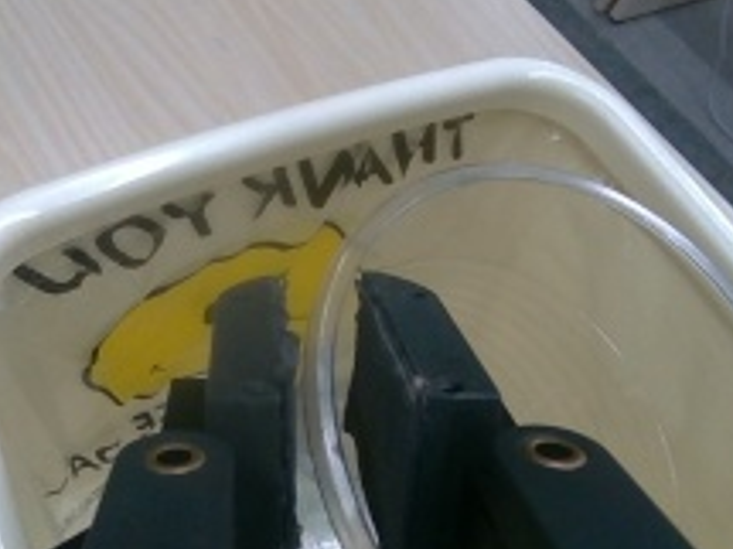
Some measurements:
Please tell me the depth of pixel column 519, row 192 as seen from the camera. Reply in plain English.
Its depth is about 193 mm.
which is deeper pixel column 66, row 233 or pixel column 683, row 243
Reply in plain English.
Pixel column 683, row 243 is more distant.
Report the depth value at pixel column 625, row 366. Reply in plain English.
It's 193 mm away.
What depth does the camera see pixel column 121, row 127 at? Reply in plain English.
Looks like 320 mm.
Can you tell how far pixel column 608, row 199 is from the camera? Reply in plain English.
Pixel column 608, row 199 sits about 178 mm away.
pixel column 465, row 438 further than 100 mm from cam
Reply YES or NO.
NO
